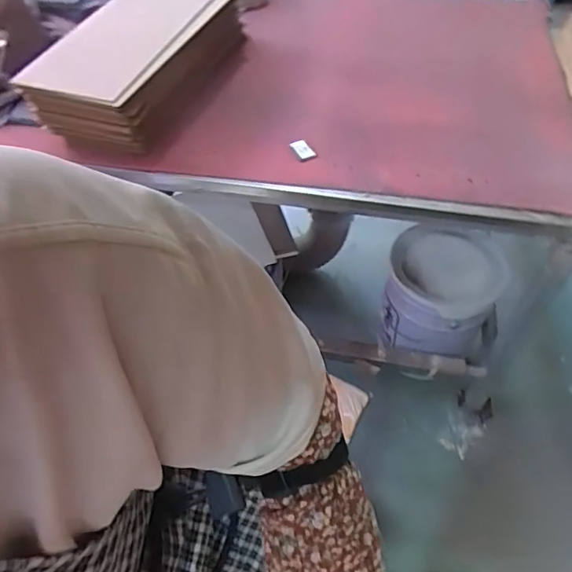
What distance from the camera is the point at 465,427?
1359mm

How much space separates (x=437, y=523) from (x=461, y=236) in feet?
2.367

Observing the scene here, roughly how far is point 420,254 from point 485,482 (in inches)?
23.85

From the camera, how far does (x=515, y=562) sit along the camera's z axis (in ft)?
3.840

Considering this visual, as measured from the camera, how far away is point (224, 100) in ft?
3.593

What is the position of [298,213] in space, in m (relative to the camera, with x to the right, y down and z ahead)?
(0.043, -0.244, 1.702)

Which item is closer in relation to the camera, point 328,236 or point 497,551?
point 497,551

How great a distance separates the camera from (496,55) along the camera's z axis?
1137 mm

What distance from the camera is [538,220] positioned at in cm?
86.7

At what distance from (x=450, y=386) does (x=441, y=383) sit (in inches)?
1.03

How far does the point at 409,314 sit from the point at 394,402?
0.846 ft

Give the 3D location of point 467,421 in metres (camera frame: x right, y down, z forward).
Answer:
(0.490, 0.365, 1.366)

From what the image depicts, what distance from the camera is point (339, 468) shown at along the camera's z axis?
1.302ft

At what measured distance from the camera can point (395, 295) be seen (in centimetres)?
132.6

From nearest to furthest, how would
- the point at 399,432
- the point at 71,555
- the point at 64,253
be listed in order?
1. the point at 64,253
2. the point at 71,555
3. the point at 399,432

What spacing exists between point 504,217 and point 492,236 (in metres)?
0.434

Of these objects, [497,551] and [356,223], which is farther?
[356,223]

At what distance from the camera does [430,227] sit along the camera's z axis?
1.345 m

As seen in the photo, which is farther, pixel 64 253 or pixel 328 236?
pixel 328 236

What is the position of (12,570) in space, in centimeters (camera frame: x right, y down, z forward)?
(-10.6, 11.0, 19.6)

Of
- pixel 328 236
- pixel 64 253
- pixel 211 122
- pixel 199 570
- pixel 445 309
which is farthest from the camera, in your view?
pixel 328 236

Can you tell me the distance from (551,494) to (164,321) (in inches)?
53.17

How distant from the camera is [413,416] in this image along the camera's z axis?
1367 mm
